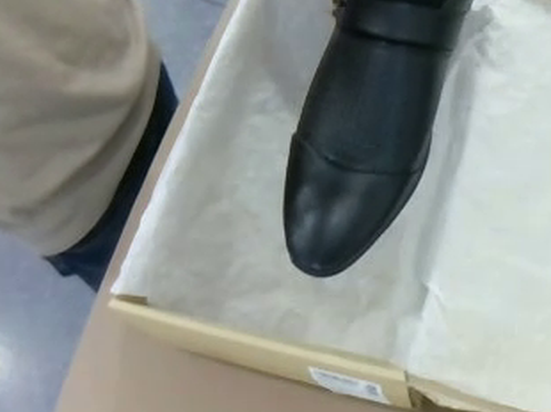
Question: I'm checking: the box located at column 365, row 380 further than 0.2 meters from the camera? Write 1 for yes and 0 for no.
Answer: 1

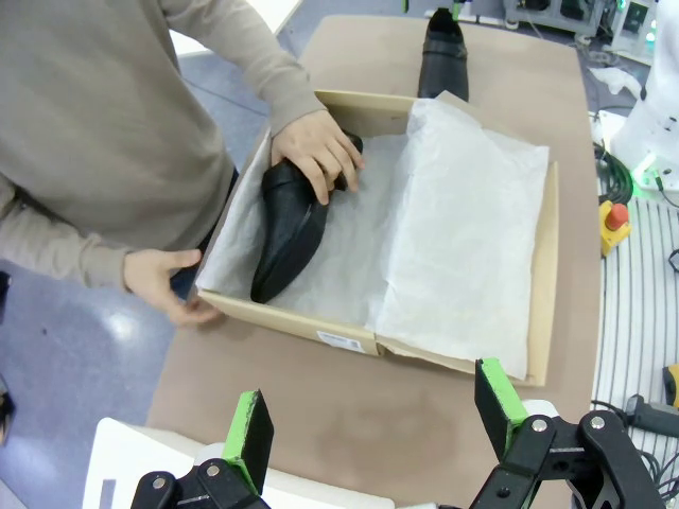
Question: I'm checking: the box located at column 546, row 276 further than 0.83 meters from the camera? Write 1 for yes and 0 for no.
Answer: 0

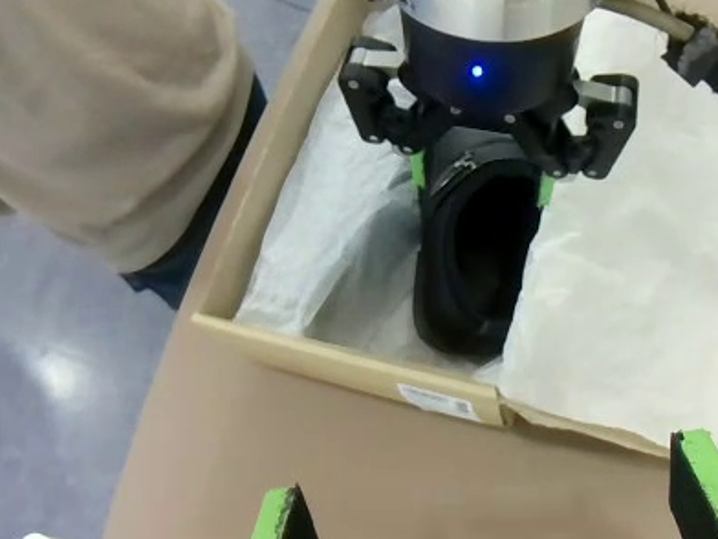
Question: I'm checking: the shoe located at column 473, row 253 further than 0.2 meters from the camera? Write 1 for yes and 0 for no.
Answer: 1

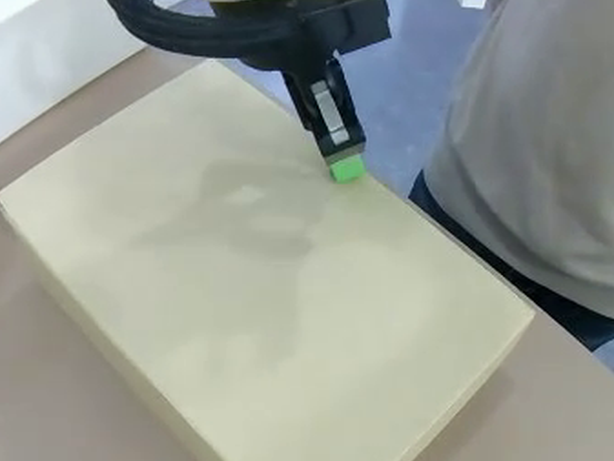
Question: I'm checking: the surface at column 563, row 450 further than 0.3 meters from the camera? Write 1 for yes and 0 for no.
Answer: 1

